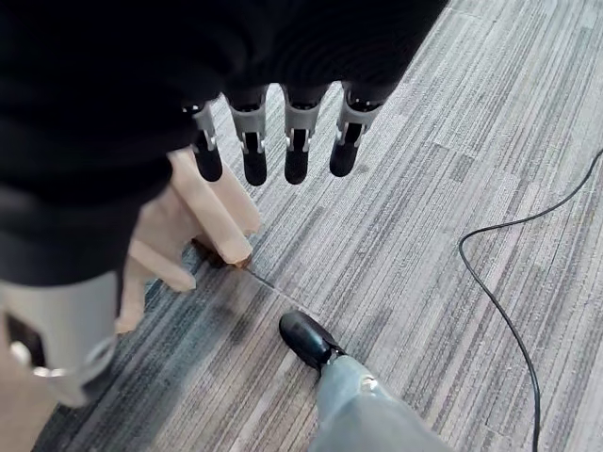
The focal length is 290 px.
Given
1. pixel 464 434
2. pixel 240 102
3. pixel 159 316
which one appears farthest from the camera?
pixel 159 316

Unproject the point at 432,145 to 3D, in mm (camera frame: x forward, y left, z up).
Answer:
(754, -351, 249)

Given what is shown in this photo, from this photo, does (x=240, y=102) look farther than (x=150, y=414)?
No

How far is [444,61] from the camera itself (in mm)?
871

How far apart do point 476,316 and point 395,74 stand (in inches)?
25.57

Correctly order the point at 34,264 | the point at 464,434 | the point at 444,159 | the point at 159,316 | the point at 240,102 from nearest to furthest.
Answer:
the point at 34,264, the point at 240,102, the point at 464,434, the point at 159,316, the point at 444,159

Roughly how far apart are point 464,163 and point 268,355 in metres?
0.647

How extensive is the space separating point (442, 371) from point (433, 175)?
442 millimetres

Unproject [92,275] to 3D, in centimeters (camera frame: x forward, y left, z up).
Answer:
(6.9, 4.7, -0.8)

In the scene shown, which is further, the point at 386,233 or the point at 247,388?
the point at 386,233

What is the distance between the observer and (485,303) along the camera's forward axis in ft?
2.004

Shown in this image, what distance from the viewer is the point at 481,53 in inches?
34.55

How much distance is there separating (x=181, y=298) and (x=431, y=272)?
1.796 feet

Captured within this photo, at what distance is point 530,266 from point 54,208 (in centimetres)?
80.1

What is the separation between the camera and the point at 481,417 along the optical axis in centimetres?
54.3

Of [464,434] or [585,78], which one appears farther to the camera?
[585,78]

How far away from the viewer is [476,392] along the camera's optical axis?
0.558 m

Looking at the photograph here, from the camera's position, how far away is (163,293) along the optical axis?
656mm

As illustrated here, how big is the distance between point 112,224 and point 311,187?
68.0cm

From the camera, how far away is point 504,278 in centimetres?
62.8

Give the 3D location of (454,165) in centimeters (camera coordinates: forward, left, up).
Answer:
(72.9, -39.3, 19.2)

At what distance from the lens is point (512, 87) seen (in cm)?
81.7

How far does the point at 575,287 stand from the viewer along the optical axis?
0.615 meters
